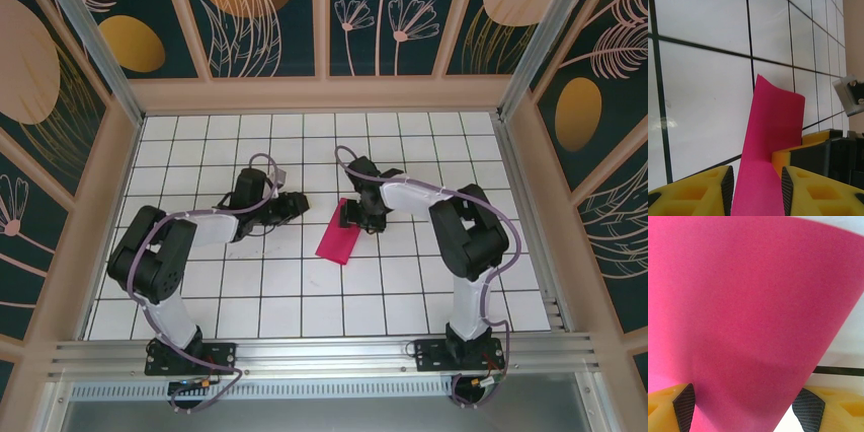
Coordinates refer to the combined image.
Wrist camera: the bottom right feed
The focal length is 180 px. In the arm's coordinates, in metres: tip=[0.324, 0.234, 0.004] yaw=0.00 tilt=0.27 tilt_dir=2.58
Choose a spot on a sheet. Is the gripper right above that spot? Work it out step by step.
Sheet: pixel (748, 306)
Spot straight below the gripper: (747, 391)
Error right in the picture ≈ 0.004 m
Error up in the picture ≈ 0.048 m
Picture right, in the arm's axes = (cos(yaw), sin(yaw)) = (cos(0.00), sin(0.00)) = (1.000, 0.000)
Picture up, in the arm's axes = (-sin(yaw), cos(yaw)) = (0.000, 1.000)
Move = error right · picture right + error up · picture up = 0.004 · (1.000, 0.000) + 0.048 · (0.000, 1.000) = (0.004, 0.048) m
Target = tip + move = (0.324, 0.234) + (0.004, 0.048) = (0.328, 0.282) m
Distance to move = √(0.004² + 0.048²) = 0.048 m
Lined up (within 0.02 m)? 0.048 ≥ 0.02, so no
